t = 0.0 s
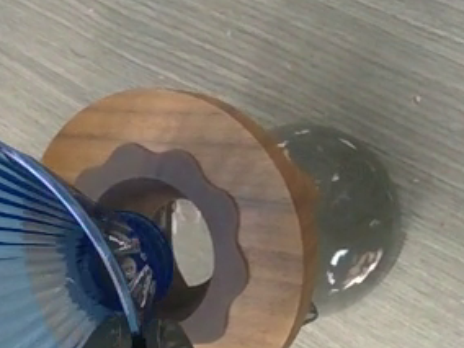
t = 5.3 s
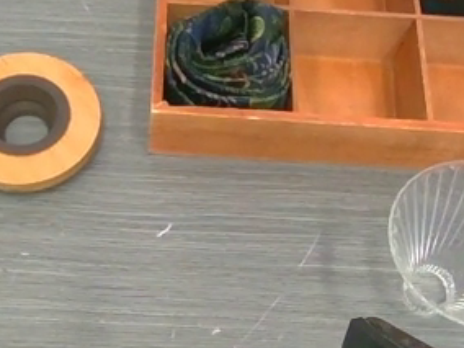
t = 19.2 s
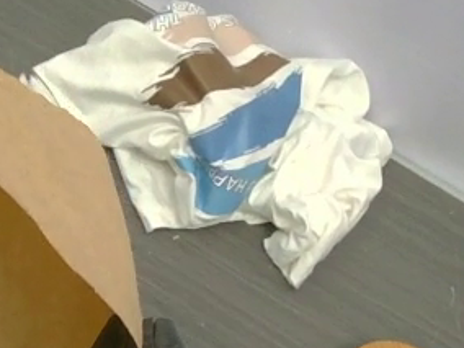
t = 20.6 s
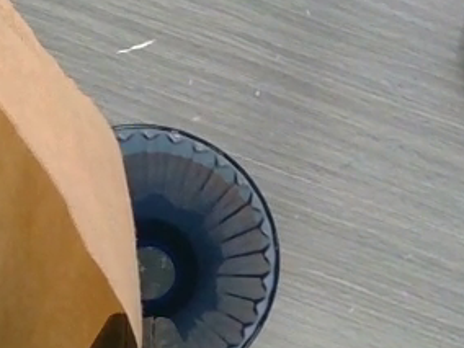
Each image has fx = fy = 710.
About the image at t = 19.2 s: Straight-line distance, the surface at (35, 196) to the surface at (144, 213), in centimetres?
43.7 centimeters.
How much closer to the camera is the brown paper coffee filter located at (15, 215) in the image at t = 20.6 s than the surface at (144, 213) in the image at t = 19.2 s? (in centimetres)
42.3 centimeters.
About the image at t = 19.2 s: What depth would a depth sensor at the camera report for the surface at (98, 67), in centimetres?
56.6 centimeters.
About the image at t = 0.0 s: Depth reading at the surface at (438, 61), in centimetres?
31.6 centimeters.
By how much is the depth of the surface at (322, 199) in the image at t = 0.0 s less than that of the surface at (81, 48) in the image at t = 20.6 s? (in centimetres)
12.2 centimeters.
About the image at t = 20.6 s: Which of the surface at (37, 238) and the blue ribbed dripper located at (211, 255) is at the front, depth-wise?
The surface at (37, 238).
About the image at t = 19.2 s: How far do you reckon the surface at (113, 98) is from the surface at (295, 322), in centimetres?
22.6 centimeters.
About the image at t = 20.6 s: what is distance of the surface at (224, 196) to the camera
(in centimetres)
26.3 centimeters.
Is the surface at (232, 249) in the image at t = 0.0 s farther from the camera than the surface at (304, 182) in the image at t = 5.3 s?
No.
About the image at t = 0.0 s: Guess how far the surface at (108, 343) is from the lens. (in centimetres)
11.8 centimeters.
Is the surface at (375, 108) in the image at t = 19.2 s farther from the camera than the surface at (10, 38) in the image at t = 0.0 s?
Yes.
